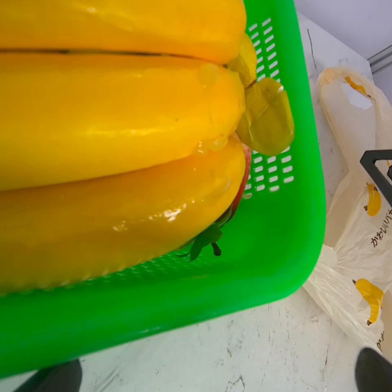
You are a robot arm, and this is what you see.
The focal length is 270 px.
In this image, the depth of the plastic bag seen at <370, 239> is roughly 298 mm.
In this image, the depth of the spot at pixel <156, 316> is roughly 98 mm.
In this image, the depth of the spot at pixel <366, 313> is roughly 264 mm.
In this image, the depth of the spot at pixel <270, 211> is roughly 193 mm.
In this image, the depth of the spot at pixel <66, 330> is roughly 83 mm.
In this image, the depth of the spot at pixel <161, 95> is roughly 95 mm.
